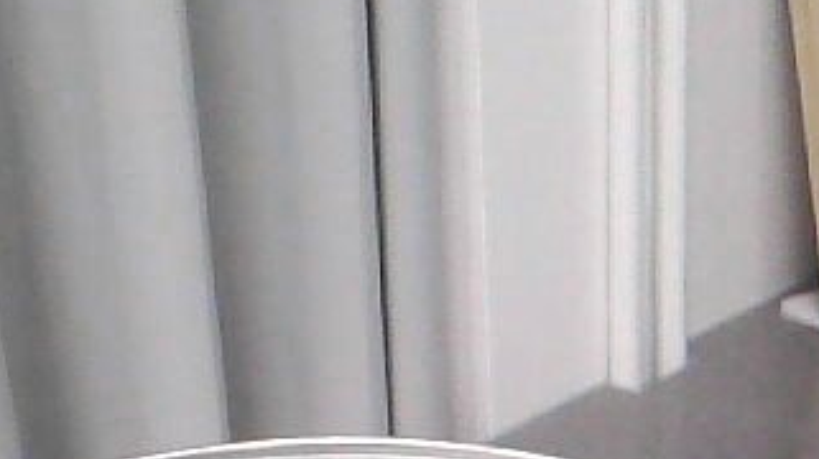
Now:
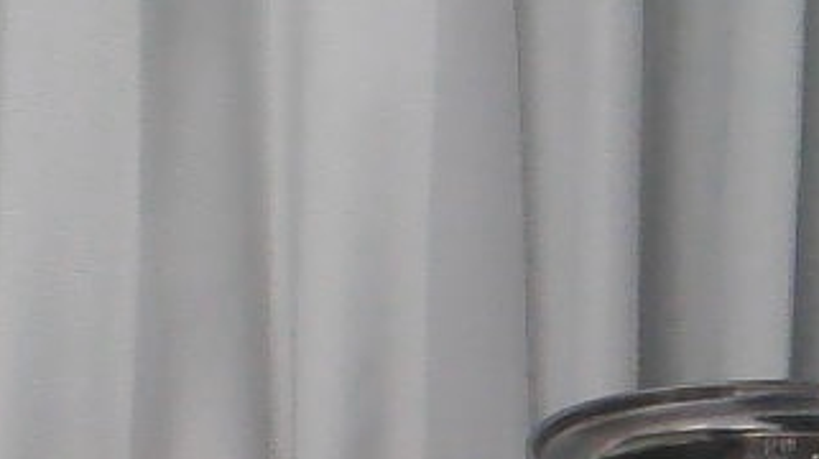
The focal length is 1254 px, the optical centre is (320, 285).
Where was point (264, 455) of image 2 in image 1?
out of view
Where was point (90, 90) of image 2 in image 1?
out of view
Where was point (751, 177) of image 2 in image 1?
[141, 168]
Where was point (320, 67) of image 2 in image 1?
out of view
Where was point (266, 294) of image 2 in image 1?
out of view
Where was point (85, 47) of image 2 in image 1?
out of view
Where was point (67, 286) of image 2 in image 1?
out of view
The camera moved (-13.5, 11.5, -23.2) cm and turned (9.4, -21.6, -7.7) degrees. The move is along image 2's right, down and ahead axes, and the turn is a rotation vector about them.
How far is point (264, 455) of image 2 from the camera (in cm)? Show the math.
Match in image 1: out of view, so can't triangulate
Estimated depth ≈ 73.7 cm
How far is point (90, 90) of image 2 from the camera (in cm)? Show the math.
Match in image 1: out of view, so can't triangulate
Estimated depth ≈ 65.3 cm
